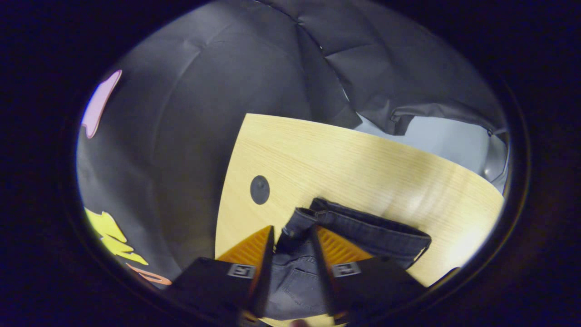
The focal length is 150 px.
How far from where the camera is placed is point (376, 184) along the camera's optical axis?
0.137 metres

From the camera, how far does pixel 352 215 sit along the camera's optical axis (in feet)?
0.468

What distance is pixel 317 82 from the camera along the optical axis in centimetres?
42.9

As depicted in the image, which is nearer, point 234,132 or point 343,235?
point 343,235

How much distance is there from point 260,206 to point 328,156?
16.2cm

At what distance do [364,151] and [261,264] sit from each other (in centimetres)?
15.6

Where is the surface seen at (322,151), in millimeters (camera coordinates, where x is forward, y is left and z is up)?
(187, -39, 23)

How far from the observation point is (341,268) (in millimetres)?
60

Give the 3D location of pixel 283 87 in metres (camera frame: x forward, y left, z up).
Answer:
(0.346, 0.022, 0.247)

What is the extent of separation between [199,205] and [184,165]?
13.8cm

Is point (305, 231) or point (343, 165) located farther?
point (343, 165)

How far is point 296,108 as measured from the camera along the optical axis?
0.402 metres

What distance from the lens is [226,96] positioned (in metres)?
0.281

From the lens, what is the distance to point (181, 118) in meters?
0.231

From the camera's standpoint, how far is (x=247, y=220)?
0.283m

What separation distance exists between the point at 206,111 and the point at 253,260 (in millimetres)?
333

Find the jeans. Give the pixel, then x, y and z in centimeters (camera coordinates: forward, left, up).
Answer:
(363, 229), at (12.4, -7.3, -7.2)

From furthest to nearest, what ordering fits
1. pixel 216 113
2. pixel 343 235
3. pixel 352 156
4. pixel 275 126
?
pixel 216 113
pixel 275 126
pixel 352 156
pixel 343 235
